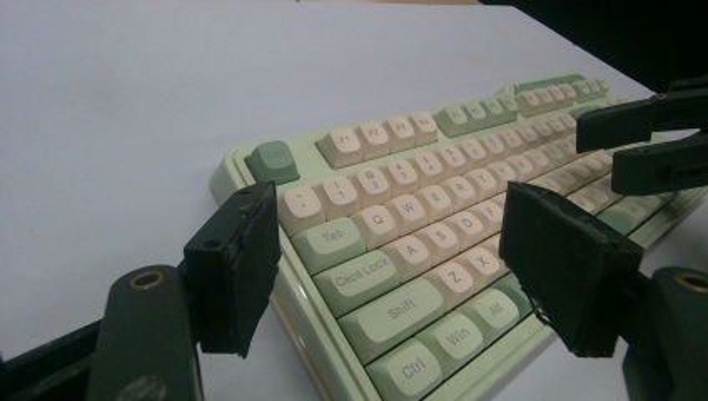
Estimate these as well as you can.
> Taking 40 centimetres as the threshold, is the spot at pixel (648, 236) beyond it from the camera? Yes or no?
No
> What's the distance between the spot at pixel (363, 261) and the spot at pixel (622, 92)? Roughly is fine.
Around 46 centimetres
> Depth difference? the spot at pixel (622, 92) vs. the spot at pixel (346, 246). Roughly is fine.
Around 29 centimetres
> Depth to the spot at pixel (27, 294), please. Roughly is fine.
Around 13 centimetres
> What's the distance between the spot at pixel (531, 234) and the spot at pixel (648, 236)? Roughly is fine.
Around 19 centimetres
